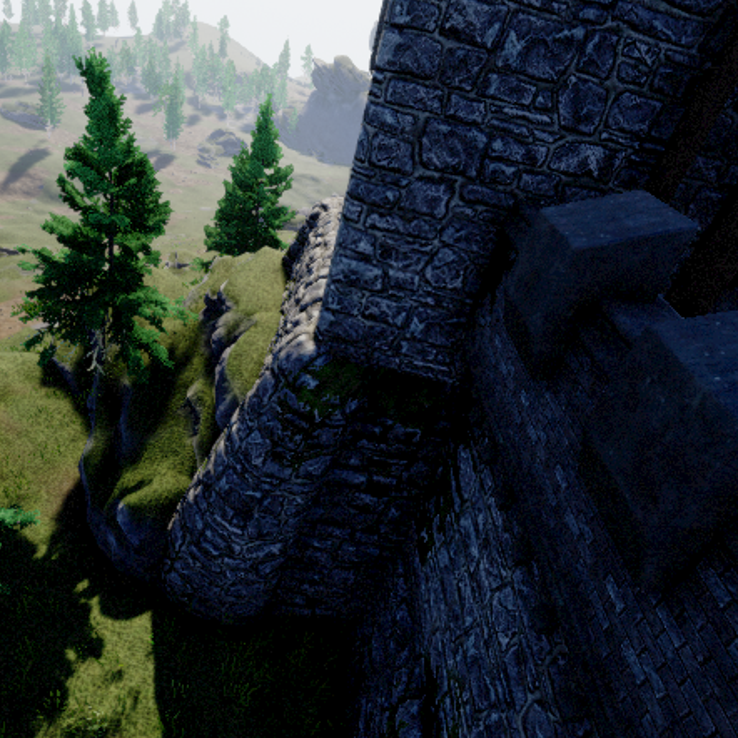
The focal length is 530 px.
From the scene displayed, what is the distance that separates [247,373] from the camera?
14.7 meters

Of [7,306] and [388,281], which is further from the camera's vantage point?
[7,306]

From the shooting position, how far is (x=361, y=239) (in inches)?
388

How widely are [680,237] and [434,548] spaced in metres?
7.94

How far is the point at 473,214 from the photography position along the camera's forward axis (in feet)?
31.3

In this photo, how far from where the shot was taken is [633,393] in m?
4.74

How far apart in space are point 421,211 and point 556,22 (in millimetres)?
3309

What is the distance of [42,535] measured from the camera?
15.1 m

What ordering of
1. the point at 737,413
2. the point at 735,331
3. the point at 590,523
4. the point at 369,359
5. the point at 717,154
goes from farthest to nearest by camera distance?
the point at 369,359, the point at 717,154, the point at 590,523, the point at 735,331, the point at 737,413

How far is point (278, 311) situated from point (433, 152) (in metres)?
9.70

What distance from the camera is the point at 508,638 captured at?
26.5ft

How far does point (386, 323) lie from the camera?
10.8 meters

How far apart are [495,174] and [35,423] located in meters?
17.8

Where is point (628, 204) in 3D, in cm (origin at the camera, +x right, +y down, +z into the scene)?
(318, -204, 678)

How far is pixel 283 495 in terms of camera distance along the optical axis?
38.9ft

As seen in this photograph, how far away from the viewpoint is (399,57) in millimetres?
8207

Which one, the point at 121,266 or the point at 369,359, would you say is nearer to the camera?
the point at 369,359

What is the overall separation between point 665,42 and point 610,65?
2.50ft

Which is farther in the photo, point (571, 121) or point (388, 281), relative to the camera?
point (388, 281)

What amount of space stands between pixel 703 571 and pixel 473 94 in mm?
7255

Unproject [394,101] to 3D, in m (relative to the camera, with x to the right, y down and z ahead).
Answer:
(0.39, -4.29, 8.53)

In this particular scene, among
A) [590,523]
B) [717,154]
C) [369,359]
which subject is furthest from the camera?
[369,359]

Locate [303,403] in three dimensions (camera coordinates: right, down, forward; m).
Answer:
(-1.38, 0.69, 10.92)
